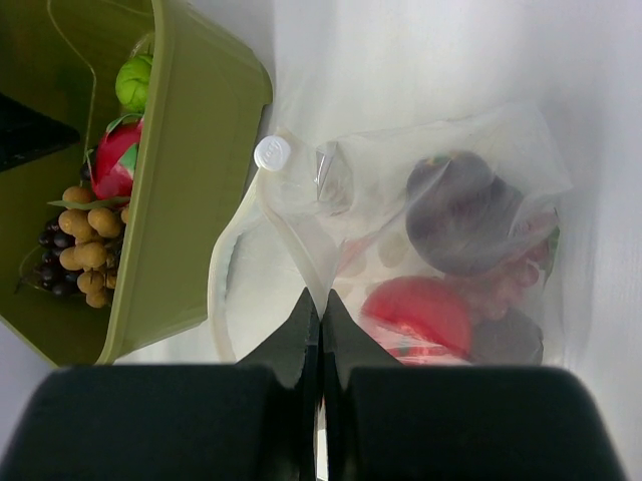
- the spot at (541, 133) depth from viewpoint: 31 cm
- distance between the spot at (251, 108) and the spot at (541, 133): 27 cm
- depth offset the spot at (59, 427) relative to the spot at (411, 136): -32 cm
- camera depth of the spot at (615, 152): 29 cm
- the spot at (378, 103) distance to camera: 38 cm
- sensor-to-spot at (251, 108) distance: 40 cm
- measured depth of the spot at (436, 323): 26 cm
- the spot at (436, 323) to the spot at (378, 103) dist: 22 cm
